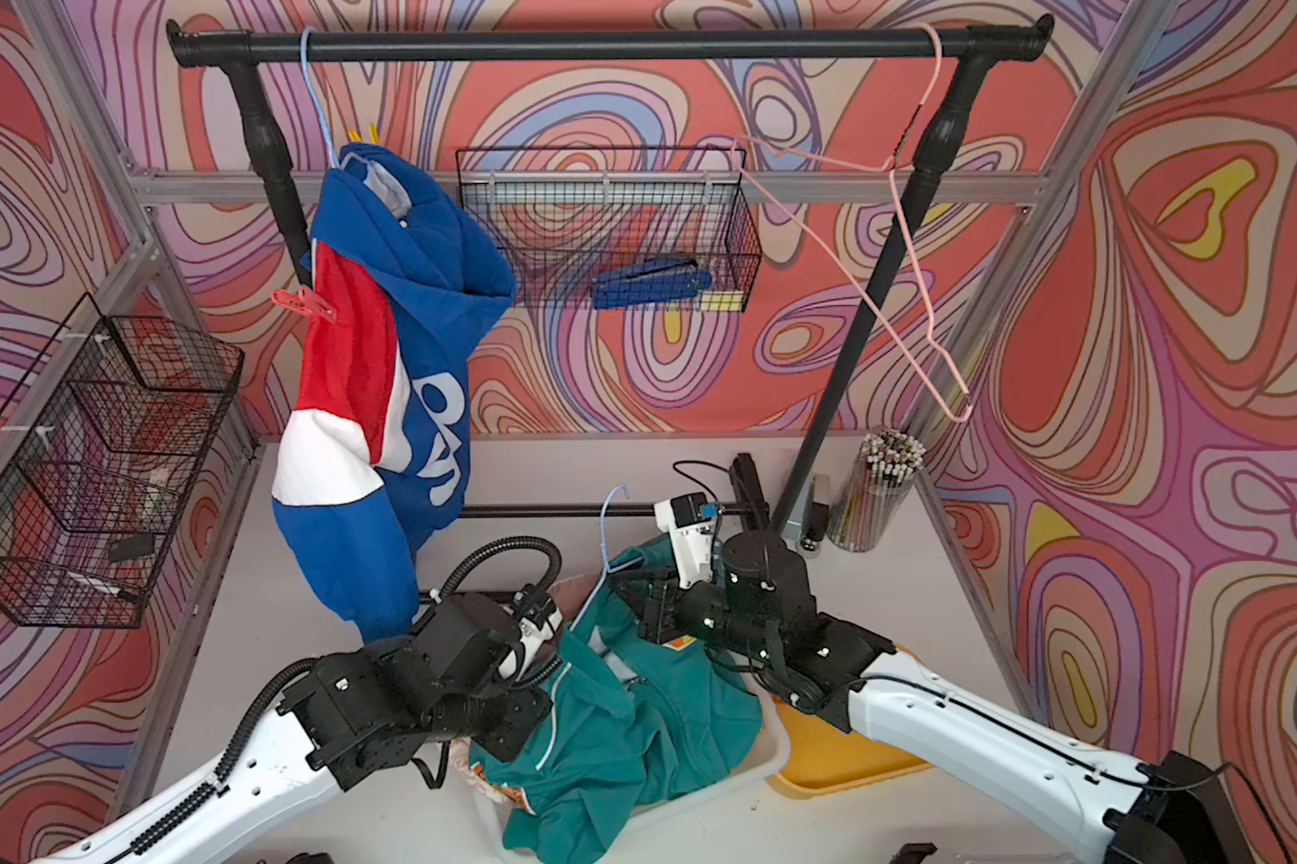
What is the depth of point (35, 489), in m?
0.706
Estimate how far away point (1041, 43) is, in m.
0.531
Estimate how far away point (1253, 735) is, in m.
0.665
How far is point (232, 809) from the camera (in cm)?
43.7
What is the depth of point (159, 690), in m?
0.985
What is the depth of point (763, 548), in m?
0.607
